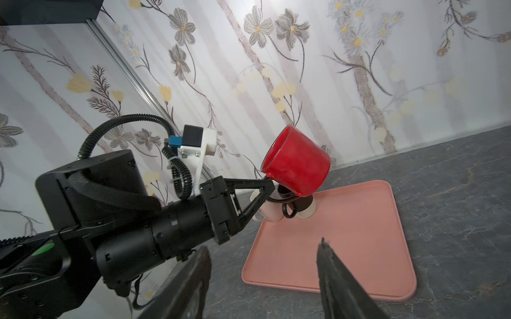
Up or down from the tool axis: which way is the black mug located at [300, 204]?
down

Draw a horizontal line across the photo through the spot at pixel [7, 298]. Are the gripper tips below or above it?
above

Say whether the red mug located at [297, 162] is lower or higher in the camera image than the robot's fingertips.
higher

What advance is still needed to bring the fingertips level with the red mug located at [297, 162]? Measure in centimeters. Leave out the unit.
16.6

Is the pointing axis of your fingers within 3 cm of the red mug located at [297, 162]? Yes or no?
no

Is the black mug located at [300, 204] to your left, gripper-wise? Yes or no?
no

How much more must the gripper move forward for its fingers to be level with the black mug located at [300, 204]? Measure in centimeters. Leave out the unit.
32.5

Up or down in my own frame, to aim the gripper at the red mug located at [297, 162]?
down

